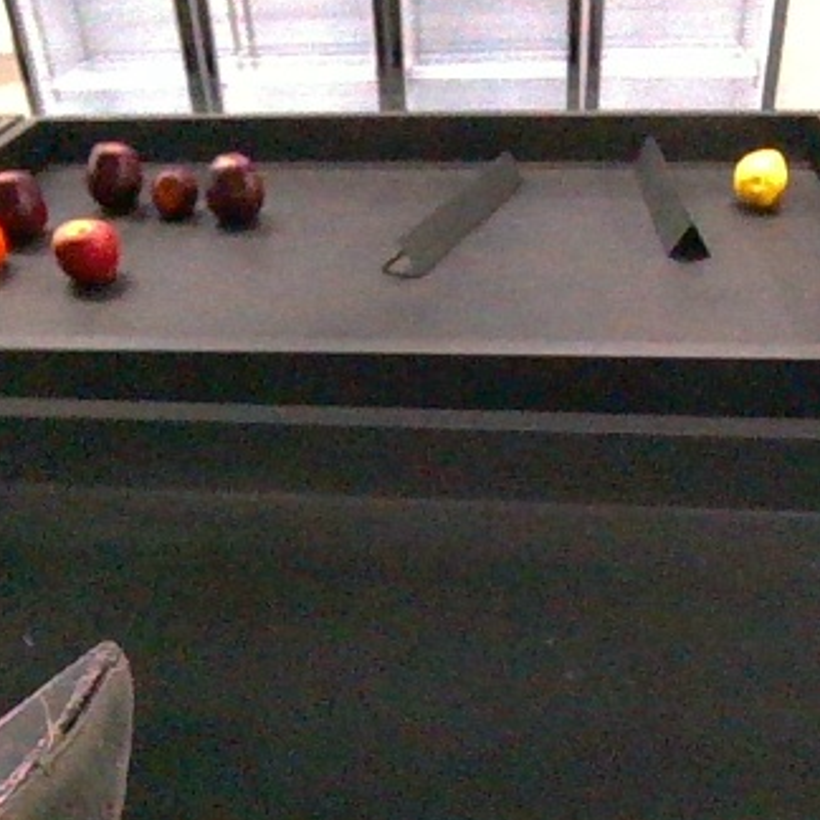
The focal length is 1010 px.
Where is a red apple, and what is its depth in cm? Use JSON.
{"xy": [87, 246], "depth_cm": 110.9}
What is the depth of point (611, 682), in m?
0.656
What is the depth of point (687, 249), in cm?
119.9
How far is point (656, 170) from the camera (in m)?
1.367
